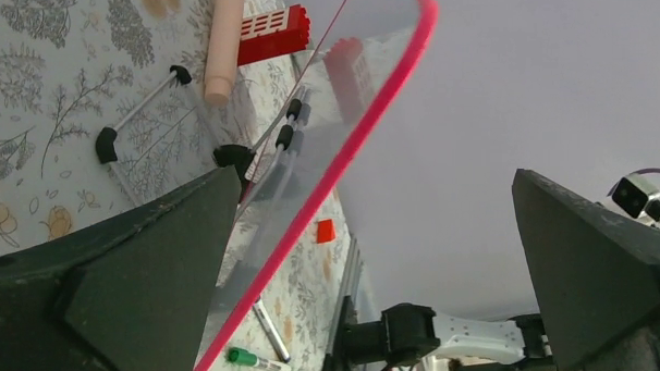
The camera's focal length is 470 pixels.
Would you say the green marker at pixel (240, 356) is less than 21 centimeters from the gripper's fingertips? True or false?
false

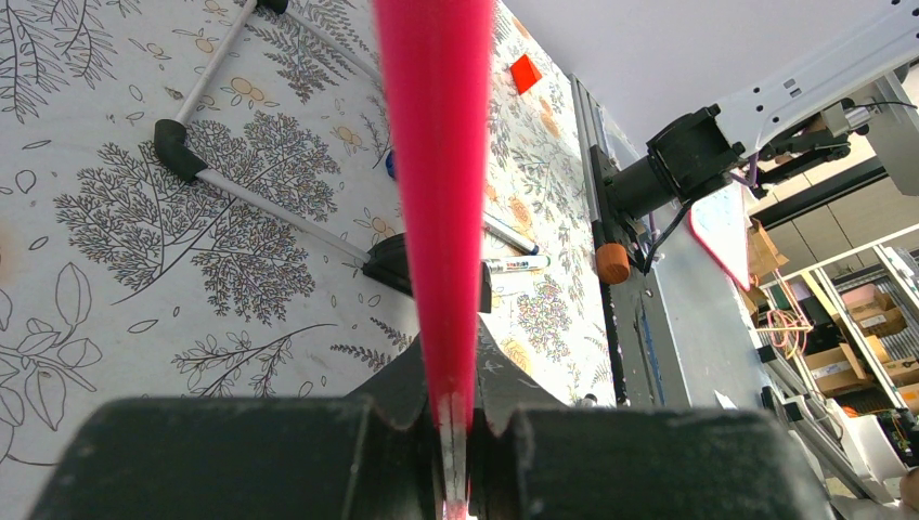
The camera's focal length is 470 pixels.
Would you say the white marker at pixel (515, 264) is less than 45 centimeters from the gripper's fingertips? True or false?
true

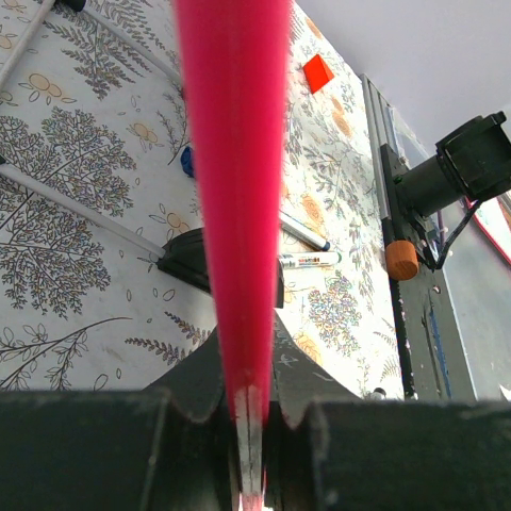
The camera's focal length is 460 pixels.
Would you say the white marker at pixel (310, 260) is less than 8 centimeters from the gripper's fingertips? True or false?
false

